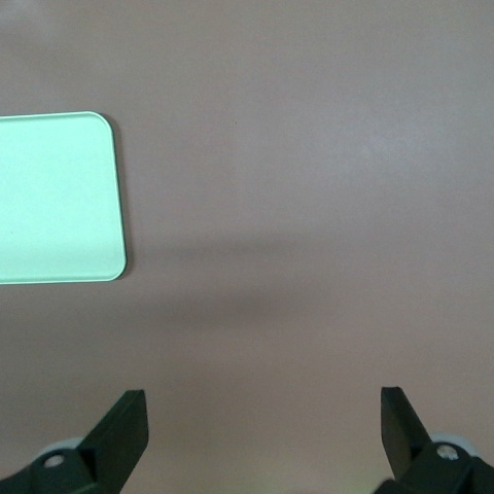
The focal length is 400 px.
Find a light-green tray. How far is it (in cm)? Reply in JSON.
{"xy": [39, 208], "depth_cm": 64.1}
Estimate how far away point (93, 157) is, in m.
0.62
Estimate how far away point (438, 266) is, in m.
0.62
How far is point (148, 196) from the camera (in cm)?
63.1
